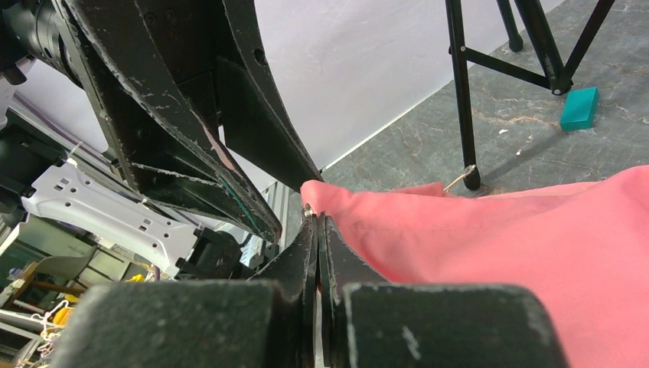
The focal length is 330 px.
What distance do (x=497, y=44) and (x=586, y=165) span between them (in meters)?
0.31

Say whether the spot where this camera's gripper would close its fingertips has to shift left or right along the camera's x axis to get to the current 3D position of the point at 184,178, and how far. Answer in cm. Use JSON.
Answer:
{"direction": "left", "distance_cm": 7.1}

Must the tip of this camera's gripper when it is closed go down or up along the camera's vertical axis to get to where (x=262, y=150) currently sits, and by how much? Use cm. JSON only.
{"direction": "up", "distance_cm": 3.6}

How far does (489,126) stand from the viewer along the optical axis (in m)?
0.44

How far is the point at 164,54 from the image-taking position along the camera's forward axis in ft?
0.49

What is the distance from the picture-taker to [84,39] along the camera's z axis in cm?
12.1

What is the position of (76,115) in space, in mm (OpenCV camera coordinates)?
(-479, -136, 639)

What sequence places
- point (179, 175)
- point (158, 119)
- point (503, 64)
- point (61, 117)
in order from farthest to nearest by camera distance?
point (61, 117) > point (503, 64) > point (179, 175) > point (158, 119)

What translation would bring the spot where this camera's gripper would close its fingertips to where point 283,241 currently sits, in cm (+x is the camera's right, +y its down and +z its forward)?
(-7.0, 8.6, 45.1)

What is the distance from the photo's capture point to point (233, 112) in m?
0.18

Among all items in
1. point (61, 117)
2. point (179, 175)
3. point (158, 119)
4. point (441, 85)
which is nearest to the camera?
point (158, 119)

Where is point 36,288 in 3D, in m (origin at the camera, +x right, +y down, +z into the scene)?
(-3.199, 1.153, 3.663)

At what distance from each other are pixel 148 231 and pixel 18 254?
4.68 meters

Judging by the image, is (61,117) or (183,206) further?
(61,117)

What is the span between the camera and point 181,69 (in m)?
0.16

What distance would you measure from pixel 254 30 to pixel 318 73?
481mm

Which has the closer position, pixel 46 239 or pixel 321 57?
pixel 321 57

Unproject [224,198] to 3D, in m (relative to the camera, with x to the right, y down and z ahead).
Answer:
(-0.048, 0.007, 0.161)

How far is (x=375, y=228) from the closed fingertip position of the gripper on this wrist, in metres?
0.03

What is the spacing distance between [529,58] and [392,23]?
228mm

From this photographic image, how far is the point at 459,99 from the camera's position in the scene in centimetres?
33.9

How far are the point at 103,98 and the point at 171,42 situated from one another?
0.04 m

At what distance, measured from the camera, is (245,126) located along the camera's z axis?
183mm

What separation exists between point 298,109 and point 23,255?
466.6cm

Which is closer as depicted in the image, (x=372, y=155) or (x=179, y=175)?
(x=179, y=175)

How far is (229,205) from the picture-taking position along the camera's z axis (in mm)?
161

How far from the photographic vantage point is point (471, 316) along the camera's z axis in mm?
31
